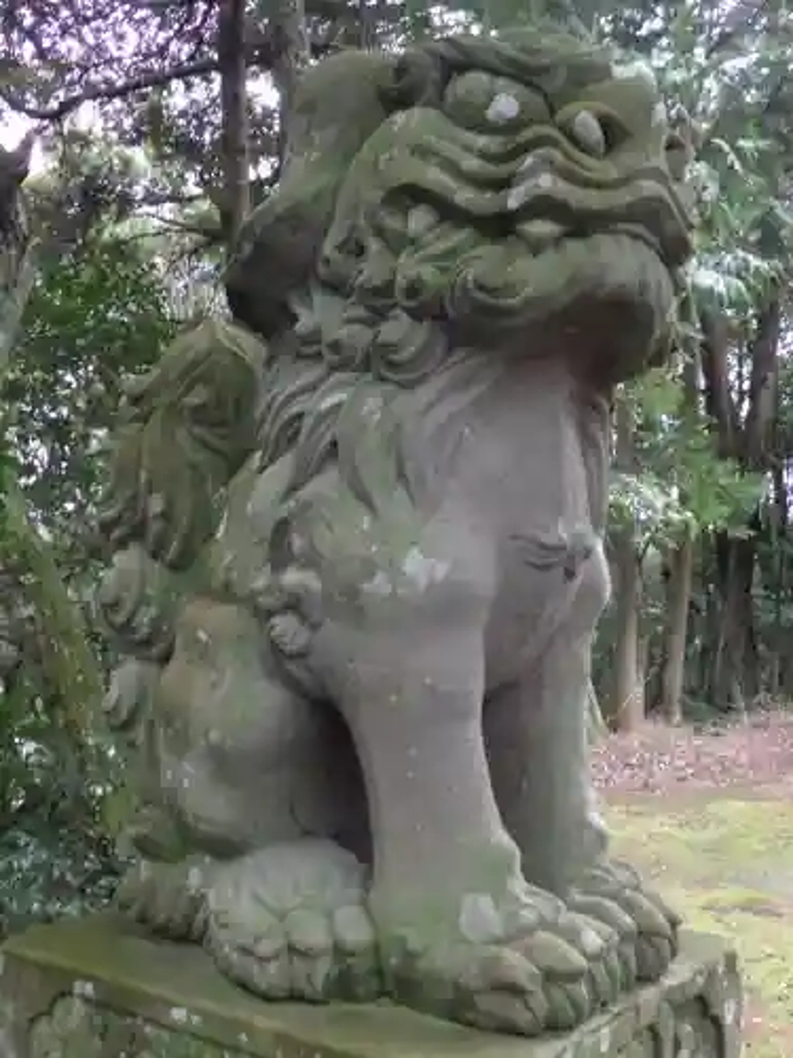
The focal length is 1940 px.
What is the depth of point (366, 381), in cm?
172.6
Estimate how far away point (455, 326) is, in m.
1.693
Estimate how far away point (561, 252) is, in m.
1.645
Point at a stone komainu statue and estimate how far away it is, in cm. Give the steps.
Pixel: (396, 540)
Opposite edges: (337, 997), (464, 41)
Size in the image = sqrt((464 - 337)^2 + (997 - 41)^2) = 964 px
Real size: about 85.0 cm
Distance = focal length * real size / size in the image = 1940 * 85.0 / 964 = 171.1 cm
